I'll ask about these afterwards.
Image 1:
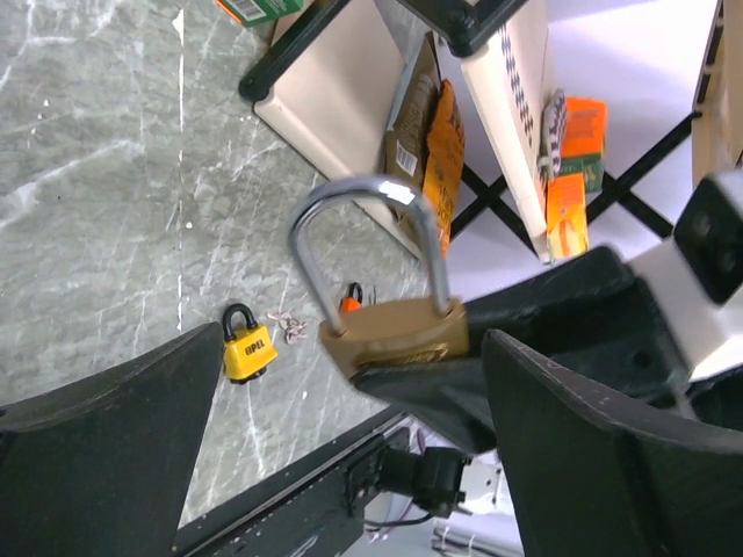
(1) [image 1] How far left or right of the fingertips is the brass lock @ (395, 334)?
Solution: Right 1.6 centimetres
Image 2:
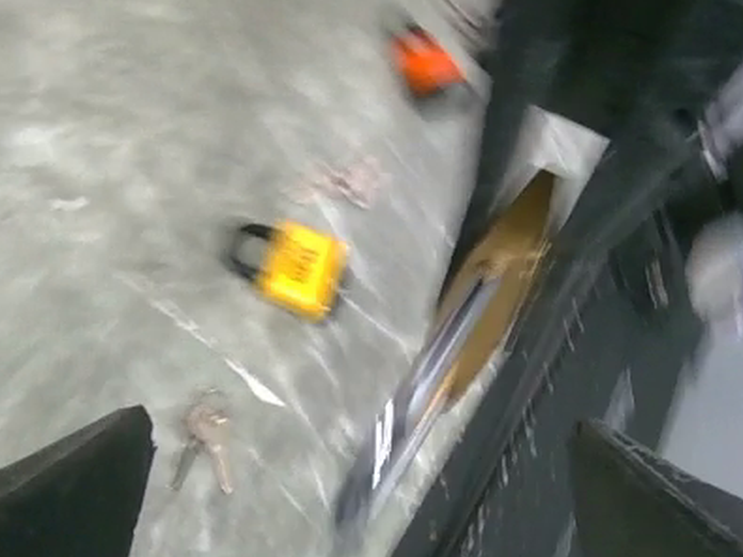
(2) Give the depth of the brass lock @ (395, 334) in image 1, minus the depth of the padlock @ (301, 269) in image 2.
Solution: -22.8 centimetres
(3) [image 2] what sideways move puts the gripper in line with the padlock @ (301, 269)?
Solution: Left 4.5 centimetres
